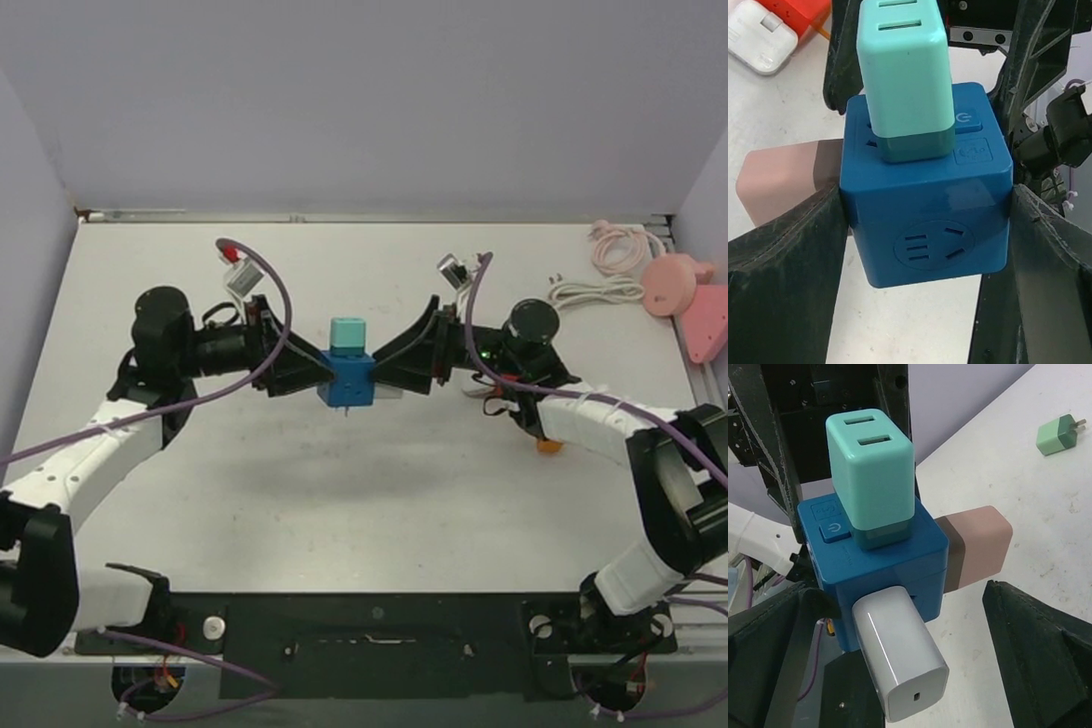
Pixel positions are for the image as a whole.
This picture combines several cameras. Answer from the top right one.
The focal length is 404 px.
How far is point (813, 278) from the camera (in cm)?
10.8
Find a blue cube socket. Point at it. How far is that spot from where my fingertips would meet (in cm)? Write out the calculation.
Where the fingertips would meet: at (928, 191), depth ≈ 14.9 cm
Blue cube socket: at (927, 216), depth ≈ 13.9 cm
Forward = object depth - fingertip depth = 13.9 - 14.9 = -1.0 cm
Right of the fingertips ≈ 0.0 cm
Down from the fingertips ≈ 0.8 cm
Total distance = sqrt(forward^2 + right^2 + down^2) = sqrt((-1.0)^2 + 0.0^2 + 0.8^2) = 1.3 cm
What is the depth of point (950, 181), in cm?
13.1
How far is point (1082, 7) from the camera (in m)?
0.321
